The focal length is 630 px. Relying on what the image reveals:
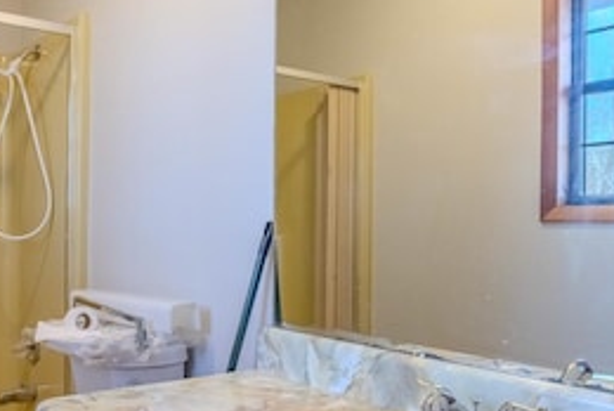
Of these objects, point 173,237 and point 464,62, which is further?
point 173,237

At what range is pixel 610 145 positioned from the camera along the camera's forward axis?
1.03 metres

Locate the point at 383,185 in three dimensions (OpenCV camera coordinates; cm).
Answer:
(15, -4, 135)

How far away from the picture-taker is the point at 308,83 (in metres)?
1.47

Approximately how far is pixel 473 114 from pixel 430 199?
0.18 meters

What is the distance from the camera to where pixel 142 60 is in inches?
78.3

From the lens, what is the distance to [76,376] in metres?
1.78

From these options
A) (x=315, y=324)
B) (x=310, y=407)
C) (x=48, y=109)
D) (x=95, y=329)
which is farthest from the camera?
(x=48, y=109)

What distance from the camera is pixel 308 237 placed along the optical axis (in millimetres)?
1453

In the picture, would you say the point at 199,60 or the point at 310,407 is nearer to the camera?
the point at 310,407

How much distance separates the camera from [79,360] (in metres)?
1.71

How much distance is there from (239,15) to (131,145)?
2.12ft

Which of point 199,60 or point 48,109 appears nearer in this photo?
point 199,60

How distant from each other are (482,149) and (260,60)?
62 cm

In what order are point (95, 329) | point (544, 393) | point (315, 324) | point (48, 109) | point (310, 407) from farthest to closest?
1. point (48, 109)
2. point (95, 329)
3. point (315, 324)
4. point (310, 407)
5. point (544, 393)

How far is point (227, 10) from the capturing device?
1.67 metres

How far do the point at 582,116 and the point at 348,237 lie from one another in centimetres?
52

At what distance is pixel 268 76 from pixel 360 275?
21.2 inches

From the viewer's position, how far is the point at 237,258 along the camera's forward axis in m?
1.61

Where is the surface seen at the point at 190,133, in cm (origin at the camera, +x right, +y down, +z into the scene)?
(-35, -20, 178)

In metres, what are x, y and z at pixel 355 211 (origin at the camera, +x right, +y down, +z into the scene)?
(0.09, 0.02, 1.39)

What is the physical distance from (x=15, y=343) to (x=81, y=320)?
2.99 ft

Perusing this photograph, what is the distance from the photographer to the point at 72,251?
2.28 meters
